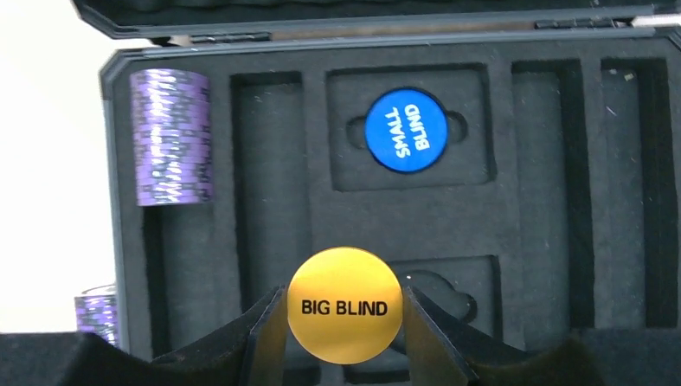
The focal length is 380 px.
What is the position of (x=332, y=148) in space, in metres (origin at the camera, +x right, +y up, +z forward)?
(-0.004, 0.025, 0.217)

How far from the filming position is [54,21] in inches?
10.15

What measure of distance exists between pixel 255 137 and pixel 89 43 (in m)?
0.139

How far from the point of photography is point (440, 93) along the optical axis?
0.219 m

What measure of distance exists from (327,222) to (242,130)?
0.078 metres

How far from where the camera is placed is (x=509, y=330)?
0.676 feet

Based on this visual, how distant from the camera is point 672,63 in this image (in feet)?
0.684

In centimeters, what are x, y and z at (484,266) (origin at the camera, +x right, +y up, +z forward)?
(8.5, -4.4, 21.7)

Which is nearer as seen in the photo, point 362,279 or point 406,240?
point 362,279

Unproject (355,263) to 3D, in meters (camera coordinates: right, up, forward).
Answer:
(0.006, -0.027, 0.143)

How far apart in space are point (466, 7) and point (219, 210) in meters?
0.177

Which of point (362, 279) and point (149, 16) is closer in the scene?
point (362, 279)

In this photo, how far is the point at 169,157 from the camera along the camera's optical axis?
19.1 centimetres

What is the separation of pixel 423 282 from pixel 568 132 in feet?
0.414

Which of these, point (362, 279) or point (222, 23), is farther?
point (222, 23)

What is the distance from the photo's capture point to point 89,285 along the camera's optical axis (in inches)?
10.19

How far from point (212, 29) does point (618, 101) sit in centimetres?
24.6

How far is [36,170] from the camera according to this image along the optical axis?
0.258 metres

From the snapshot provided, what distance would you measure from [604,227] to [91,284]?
0.327 meters

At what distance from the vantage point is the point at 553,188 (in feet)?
0.746

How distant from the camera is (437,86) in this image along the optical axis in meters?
0.218
